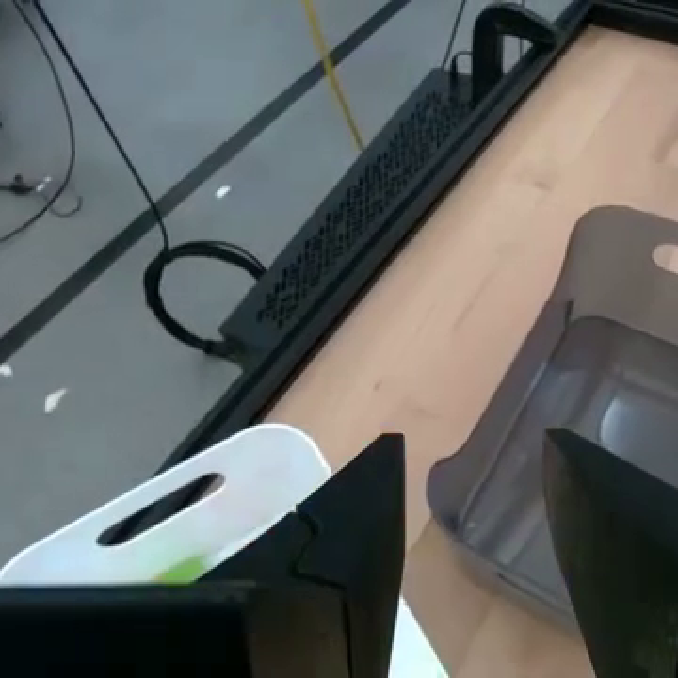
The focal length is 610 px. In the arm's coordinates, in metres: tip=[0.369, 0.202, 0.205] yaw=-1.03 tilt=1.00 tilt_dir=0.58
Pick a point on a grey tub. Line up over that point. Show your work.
Grey tub: pixel (652, 434)
Spot straight below the gripper: (461, 668)
Gap right in the picture ≈ 0.110 m
Gap up in the picture ≈ 0.113 m
Picture right, in the arm's axes = (cos(yaw), sin(yaw)) = (cos(-1.03), sin(-1.03)) = (0.515, -0.857)
Picture up, in the arm's axes = (-sin(yaw), cos(yaw)) = (0.857, 0.515)
Move = gap right · picture right + gap up · picture up = 0.110 · (0.515, -0.857) + 0.113 · (0.857, 0.515) = (0.153, -0.036) m
Target = tip + move = (0.369, 0.202) + (0.153, -0.036) = (0.522, 0.166) m
Length of the move = √(0.153² + (-0.036)²) = 0.157 m
Lined up already (within 0.02 m)? 0.157 ≥ 0.02, so no
